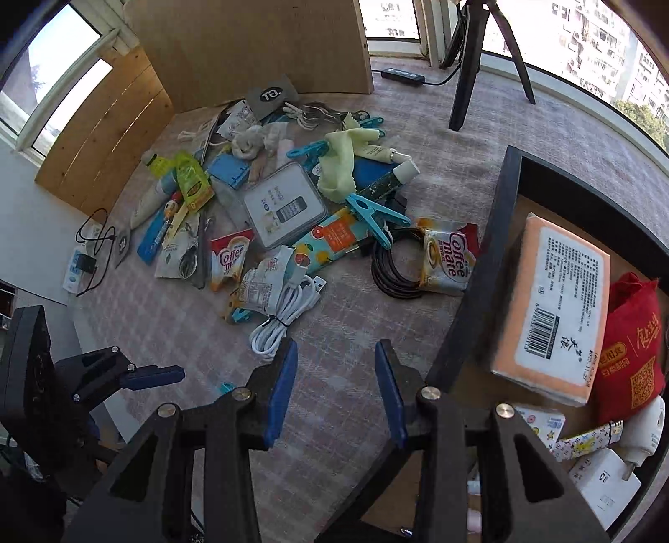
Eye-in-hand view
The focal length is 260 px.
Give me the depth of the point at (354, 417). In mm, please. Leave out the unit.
183
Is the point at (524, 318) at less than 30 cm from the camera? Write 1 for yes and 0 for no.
1
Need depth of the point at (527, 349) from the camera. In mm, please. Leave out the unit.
117
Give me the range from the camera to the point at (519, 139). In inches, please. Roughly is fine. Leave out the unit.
8
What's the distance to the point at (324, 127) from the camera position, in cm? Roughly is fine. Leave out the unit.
29
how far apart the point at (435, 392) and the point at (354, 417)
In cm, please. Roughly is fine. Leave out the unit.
13
